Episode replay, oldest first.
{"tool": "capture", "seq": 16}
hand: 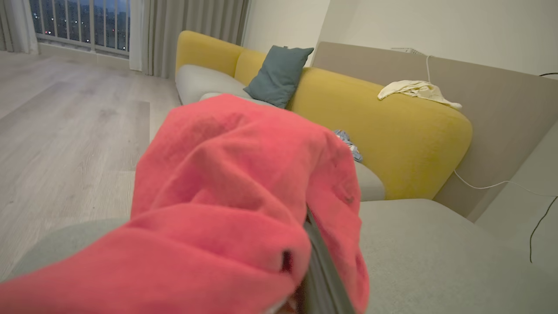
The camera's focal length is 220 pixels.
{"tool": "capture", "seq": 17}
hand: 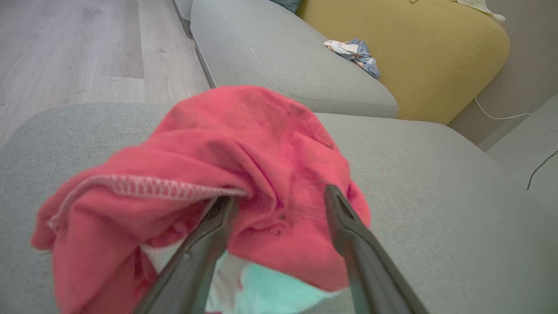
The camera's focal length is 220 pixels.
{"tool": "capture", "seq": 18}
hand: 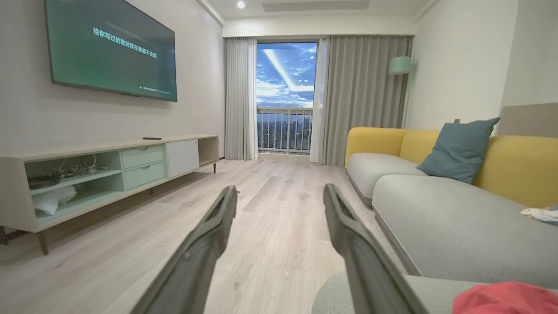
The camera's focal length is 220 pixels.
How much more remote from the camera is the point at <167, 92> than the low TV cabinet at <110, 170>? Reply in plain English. Roughly 0.75 metres.
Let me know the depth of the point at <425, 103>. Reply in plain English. Approximately 2.86 metres.
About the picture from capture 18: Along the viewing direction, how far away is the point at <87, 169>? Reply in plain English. Roughly 1.28 metres from the viewpoint.
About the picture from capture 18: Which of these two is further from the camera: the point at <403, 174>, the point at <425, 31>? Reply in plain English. My answer is the point at <425, 31>.
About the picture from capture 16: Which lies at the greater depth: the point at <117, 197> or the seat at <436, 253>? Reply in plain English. Looks like the point at <117, 197>.
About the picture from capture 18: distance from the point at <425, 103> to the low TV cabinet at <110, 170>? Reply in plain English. 3.48 metres or so.
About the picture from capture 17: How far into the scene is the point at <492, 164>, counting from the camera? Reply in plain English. 0.58 metres.
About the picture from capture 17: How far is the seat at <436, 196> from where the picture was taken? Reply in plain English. 0.36 metres from the camera.
